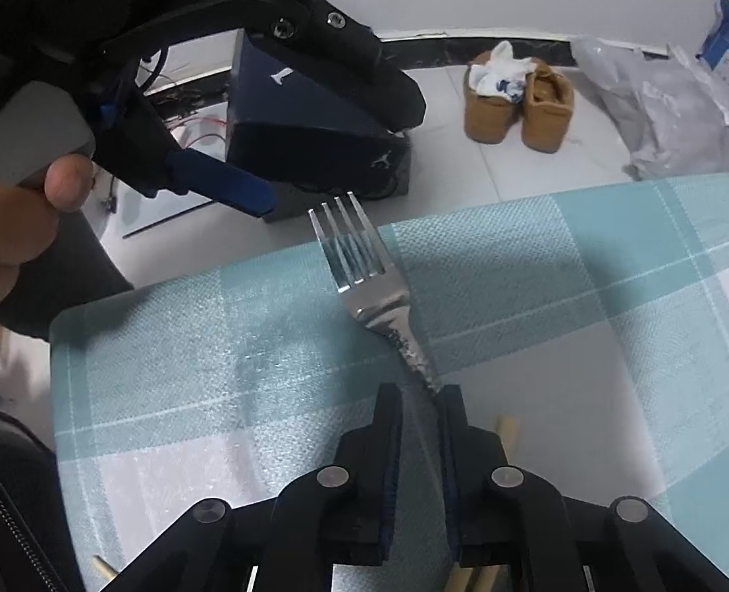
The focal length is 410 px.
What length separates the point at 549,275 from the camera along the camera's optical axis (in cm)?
13.3

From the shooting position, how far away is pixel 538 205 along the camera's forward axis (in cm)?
14.3

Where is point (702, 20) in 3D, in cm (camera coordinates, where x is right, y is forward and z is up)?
(83.0, 57.7, 72.0)

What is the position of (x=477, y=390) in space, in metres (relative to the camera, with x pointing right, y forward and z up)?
(0.035, 0.121, -0.030)

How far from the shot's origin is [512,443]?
0.112 m

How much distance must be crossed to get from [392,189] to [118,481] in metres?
0.571

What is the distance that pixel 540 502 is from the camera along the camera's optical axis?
0.064 meters

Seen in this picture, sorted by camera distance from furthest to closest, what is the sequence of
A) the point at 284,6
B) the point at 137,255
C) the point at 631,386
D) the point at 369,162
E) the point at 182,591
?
the point at 137,255 > the point at 369,162 > the point at 631,386 > the point at 284,6 > the point at 182,591

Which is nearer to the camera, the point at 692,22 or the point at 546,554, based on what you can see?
the point at 546,554

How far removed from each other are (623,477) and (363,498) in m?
0.093

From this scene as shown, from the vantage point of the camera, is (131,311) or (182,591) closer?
(182,591)

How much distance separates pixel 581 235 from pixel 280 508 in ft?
0.448

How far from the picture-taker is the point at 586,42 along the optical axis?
599mm

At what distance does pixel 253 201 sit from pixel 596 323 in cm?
15.3

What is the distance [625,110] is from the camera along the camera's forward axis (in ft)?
2.000

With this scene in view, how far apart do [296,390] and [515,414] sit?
0.069 meters

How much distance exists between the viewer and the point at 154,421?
0.124 meters

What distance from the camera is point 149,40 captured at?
0.081m

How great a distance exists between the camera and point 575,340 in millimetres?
124

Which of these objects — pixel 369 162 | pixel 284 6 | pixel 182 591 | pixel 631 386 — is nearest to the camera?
pixel 182 591

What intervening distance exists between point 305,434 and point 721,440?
0.507 ft

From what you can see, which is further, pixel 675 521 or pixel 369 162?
pixel 369 162

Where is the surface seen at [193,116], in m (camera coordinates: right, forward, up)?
(-0.368, 0.736, 0.365)
